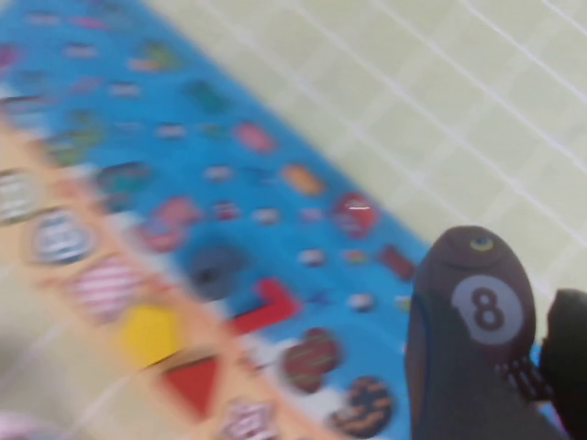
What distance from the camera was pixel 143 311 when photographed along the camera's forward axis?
0.323 meters

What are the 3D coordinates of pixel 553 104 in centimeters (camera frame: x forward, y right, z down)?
(36.1, 17.2, -7.8)

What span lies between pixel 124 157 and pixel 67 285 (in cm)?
8.5

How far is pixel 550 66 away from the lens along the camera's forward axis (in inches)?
14.43

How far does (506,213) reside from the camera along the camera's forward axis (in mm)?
344

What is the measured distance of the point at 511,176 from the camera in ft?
1.146

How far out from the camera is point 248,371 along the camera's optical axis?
31.8cm

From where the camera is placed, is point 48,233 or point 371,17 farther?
point 371,17

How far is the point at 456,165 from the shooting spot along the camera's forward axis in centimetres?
35.0

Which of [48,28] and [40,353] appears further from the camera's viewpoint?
[48,28]

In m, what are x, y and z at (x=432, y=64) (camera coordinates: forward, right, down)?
(0.366, 0.096, -0.106)

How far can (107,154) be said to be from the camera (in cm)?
34.5

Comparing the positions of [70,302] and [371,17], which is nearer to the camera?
[70,302]

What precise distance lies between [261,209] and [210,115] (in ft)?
0.229

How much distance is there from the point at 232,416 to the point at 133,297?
0.089m

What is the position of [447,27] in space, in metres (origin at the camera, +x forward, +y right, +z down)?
(0.372, 0.107, -0.133)

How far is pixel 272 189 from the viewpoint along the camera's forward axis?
340 mm

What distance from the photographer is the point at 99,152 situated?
34.6 cm

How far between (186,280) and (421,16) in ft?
0.764

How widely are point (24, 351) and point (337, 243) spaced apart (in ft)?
0.630

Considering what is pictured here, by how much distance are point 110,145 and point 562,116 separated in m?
0.288
